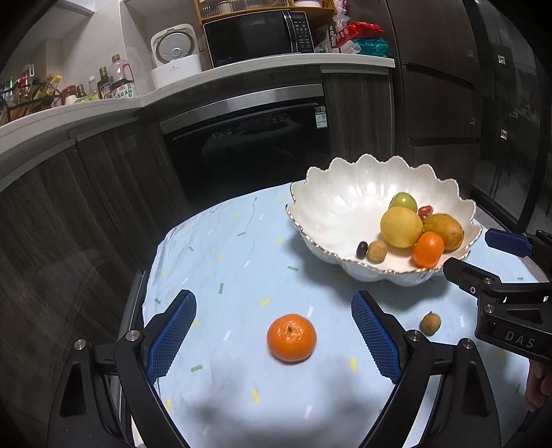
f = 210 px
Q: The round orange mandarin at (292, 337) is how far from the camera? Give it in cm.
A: 16.9 cm
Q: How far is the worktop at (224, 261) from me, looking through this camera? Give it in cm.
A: 30.8 cm
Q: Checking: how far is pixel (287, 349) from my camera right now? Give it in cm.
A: 16.5 cm
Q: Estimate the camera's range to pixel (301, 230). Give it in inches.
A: 9.6 in
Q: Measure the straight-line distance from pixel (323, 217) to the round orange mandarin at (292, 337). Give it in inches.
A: 8.0 in
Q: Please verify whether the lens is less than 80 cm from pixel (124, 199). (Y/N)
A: Y
